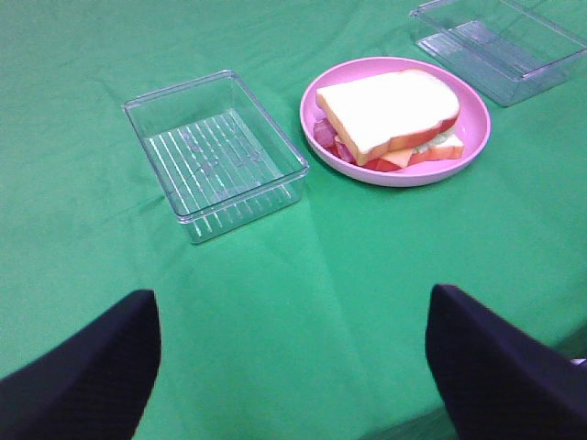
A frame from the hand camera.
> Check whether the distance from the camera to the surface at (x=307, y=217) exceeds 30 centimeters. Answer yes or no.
Yes
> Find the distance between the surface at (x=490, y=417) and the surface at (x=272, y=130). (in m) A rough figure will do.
~0.41 meters
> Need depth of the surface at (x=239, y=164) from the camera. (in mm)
~504 millimeters
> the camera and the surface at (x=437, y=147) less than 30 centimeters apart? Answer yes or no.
No
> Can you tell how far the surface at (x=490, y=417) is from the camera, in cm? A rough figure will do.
~9 centimeters
